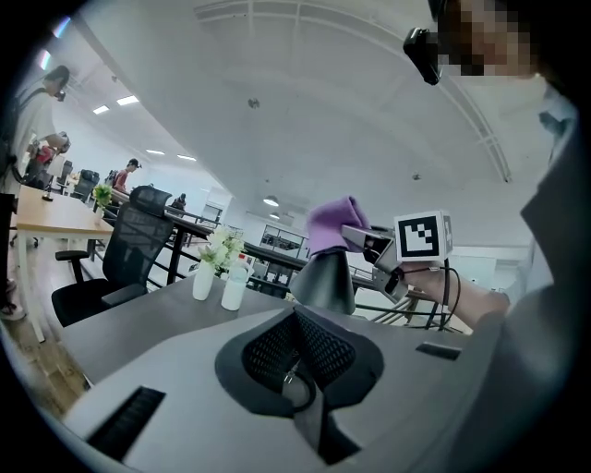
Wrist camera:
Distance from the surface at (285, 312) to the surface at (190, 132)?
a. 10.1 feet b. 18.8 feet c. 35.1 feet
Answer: a.
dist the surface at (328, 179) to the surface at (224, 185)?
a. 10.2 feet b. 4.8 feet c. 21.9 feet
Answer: a.
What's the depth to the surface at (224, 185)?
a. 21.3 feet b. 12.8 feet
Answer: b.
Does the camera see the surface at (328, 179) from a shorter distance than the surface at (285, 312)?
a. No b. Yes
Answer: a.
